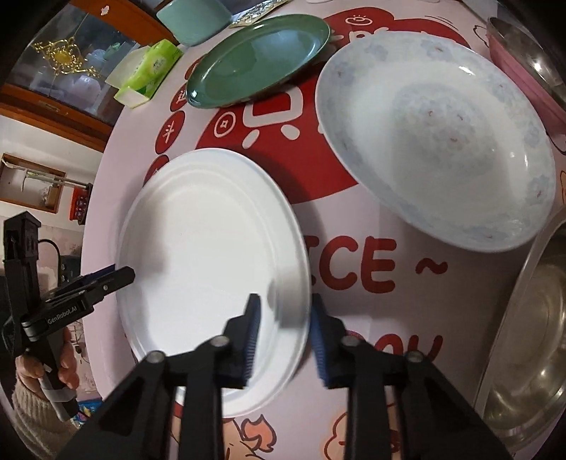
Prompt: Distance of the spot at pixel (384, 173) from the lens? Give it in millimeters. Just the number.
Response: 110

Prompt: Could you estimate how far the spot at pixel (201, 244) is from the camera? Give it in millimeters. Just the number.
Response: 160

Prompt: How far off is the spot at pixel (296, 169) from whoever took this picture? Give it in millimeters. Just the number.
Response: 144

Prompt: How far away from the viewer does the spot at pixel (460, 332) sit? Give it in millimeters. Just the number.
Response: 91

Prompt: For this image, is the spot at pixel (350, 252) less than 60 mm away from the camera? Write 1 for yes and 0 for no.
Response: 0

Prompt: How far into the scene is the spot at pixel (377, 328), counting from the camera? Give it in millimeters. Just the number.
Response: 112

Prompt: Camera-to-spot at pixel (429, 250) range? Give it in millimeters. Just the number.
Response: 106

